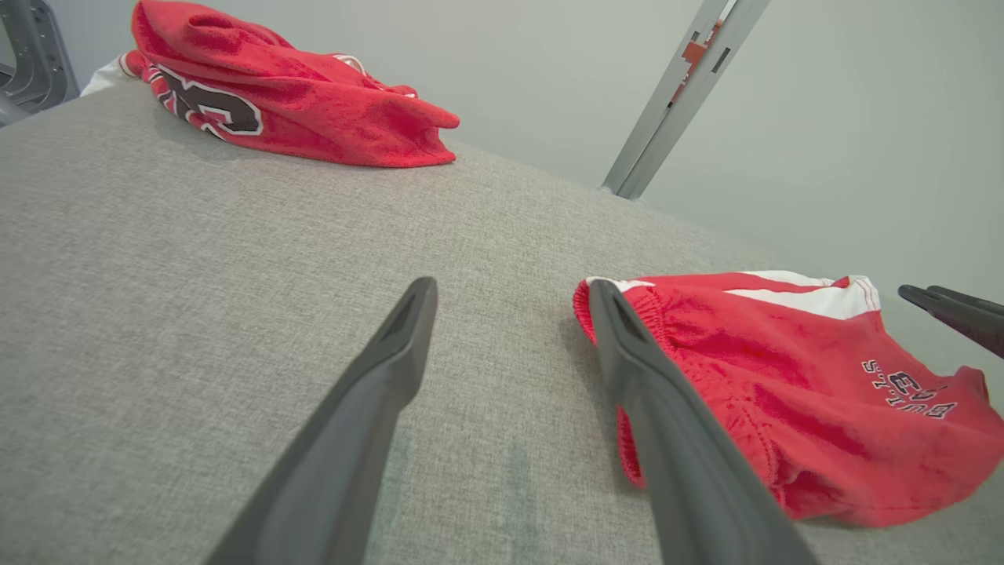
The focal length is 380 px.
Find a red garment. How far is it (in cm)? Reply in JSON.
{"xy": [284, 100], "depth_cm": 21.9}
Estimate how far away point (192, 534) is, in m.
0.108
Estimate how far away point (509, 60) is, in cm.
56.5
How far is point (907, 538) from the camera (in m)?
0.179
